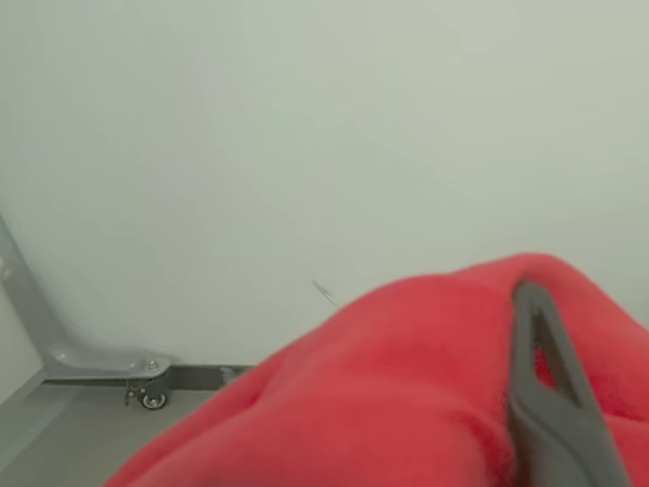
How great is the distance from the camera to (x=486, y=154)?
0.777 m

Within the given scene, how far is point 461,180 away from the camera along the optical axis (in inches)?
31.63

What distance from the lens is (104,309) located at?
1.135 meters

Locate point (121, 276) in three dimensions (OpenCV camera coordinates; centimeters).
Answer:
(-28.7, 5.1, 108.8)

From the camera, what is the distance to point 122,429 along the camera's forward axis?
1.112 m

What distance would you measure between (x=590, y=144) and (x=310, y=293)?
0.430 metres

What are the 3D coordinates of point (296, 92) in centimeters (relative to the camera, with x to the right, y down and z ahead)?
(-2.5, -17.2, 83.9)

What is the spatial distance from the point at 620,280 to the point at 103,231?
2.348ft

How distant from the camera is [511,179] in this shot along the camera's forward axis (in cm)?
77.8

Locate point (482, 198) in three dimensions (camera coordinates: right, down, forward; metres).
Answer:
(0.187, -0.055, 0.805)

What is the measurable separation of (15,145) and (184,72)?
0.988 ft

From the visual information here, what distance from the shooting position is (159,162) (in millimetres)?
963

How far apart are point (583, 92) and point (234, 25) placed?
39.2 cm

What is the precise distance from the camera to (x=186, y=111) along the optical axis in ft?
2.986

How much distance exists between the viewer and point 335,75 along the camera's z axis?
31.90 inches

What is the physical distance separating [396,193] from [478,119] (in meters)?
0.139

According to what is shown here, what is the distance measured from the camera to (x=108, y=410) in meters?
1.165

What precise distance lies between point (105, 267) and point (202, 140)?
0.289 meters
